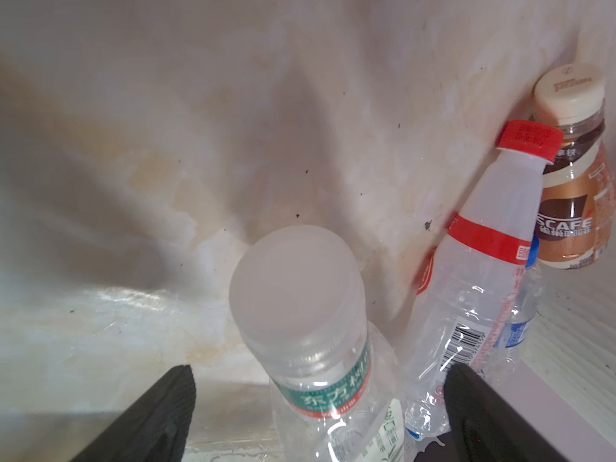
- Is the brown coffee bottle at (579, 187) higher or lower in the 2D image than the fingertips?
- Higher.
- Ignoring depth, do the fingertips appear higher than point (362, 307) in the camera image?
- No.
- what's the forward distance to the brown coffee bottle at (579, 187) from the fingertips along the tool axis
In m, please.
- Approx. 0.123 meters.
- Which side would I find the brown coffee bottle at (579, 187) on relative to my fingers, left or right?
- Right.
